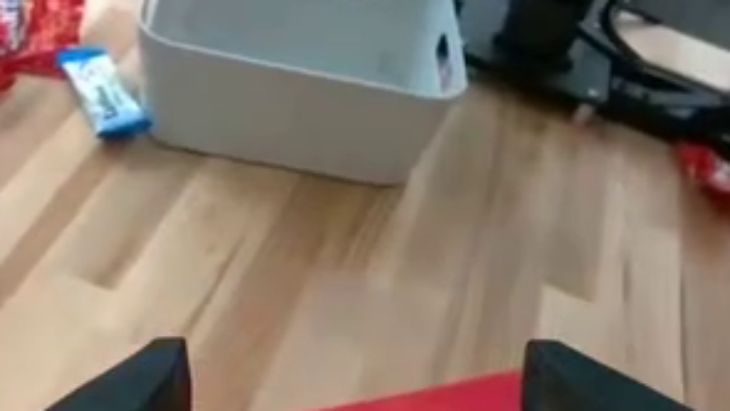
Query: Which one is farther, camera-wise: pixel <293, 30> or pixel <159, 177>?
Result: Pixel <293, 30>
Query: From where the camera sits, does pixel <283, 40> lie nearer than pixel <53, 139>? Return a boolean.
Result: False
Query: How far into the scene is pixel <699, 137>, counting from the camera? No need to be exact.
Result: Around 643 millimeters
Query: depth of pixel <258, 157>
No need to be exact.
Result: Around 500 millimeters
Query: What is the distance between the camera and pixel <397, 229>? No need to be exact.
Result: Around 501 millimeters
